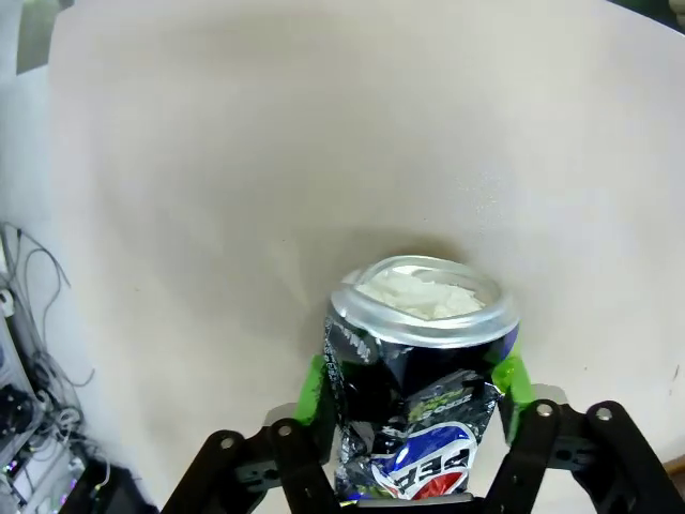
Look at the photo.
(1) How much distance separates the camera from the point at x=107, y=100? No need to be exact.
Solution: I'd say 5 in.
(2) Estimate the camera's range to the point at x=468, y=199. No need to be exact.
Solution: It's about 5 in away.
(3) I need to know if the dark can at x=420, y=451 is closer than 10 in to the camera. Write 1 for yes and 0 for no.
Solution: 1
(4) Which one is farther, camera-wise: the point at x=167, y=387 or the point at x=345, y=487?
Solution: The point at x=167, y=387, it's more distant.
